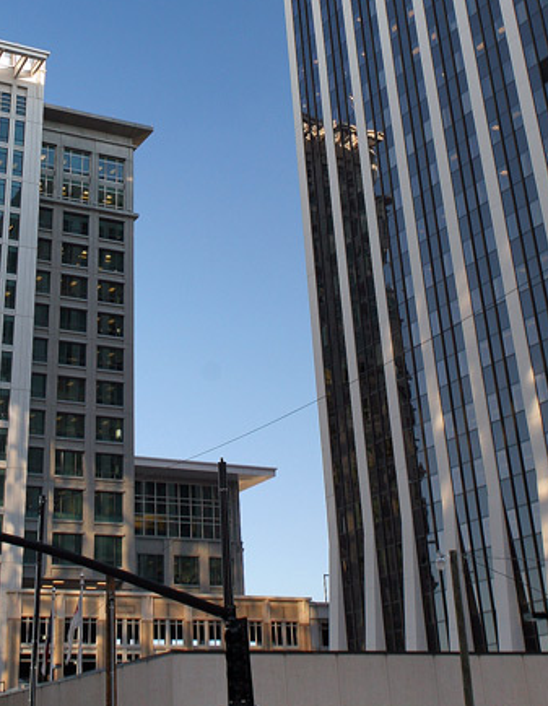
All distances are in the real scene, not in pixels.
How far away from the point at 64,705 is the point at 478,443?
40794mm

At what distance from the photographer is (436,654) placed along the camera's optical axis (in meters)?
41.3

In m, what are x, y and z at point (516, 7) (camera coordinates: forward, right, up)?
(72.38, 17.56, 24.97)

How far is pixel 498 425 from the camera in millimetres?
72738

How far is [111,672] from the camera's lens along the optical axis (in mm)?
33159

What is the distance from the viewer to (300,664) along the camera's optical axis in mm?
38216

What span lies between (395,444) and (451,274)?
13903mm

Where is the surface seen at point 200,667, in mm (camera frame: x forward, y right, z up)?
(35840, -2487, -10337)

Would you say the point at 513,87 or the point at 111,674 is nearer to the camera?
the point at 111,674

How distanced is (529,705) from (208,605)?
2716cm

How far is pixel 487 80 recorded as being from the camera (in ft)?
246

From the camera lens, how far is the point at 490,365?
73.7 m

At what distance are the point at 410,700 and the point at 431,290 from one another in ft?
143

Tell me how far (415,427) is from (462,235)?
49.4ft

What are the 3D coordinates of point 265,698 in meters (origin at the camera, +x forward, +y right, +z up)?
(36.90, -0.33, -11.61)

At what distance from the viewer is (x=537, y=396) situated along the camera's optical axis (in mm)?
69443

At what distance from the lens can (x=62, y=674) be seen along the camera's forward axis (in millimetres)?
75087

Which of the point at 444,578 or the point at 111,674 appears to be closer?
the point at 111,674

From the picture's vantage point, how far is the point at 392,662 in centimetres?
4057

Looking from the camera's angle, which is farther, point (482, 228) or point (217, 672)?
point (482, 228)

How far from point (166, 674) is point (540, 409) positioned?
40.3 meters
